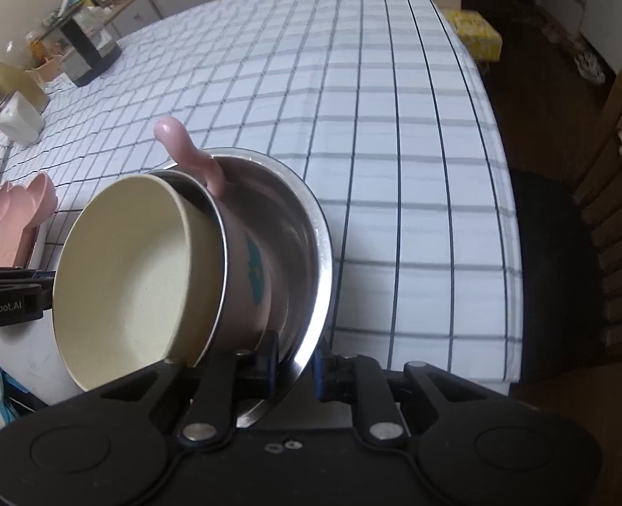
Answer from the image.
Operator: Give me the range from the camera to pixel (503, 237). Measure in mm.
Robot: About 201 millimetres.
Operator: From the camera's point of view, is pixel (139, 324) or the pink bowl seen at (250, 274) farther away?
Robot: Pixel (139, 324) is further away.
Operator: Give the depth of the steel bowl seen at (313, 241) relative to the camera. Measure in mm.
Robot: The camera is 142 millimetres from the steel bowl seen at (313, 241).
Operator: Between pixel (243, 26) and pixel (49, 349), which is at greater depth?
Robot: It would be pixel (243, 26).
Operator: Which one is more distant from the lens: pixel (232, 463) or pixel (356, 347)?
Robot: I think pixel (356, 347).
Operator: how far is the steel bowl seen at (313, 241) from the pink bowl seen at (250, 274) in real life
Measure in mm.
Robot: It comes to 32 millimetres.
